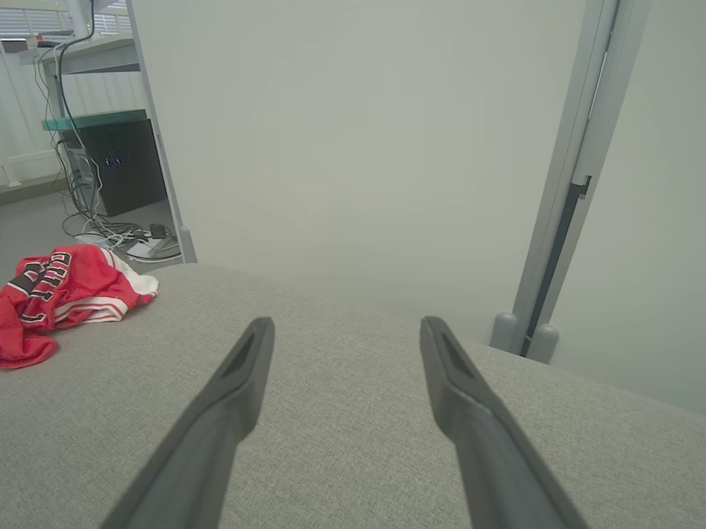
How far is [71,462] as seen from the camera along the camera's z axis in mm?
259

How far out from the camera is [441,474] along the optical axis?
9.88 inches

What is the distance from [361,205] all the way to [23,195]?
9.629 feet

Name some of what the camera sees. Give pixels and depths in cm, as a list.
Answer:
- garment (50, 301): 40.9 cm

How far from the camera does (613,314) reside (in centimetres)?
59.3

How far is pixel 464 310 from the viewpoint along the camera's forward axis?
73.7 centimetres

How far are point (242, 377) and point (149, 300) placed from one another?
47.4cm

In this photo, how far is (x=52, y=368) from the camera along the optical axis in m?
0.358

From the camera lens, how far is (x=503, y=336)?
27.78 inches

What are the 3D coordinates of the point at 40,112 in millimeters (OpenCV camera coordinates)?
(-2198, -1078, 2482)

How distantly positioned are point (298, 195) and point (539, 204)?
49.8cm

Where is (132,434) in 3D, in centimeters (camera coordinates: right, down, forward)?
(-18.3, 14.1, 28.0)

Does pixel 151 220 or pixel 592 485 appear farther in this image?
pixel 151 220

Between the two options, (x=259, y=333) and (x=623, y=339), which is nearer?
(x=259, y=333)

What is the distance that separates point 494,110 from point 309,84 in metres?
0.357

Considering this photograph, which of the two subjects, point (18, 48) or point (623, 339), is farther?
point (18, 48)

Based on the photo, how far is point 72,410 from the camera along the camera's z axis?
305 mm

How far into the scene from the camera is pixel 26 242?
1.813 meters
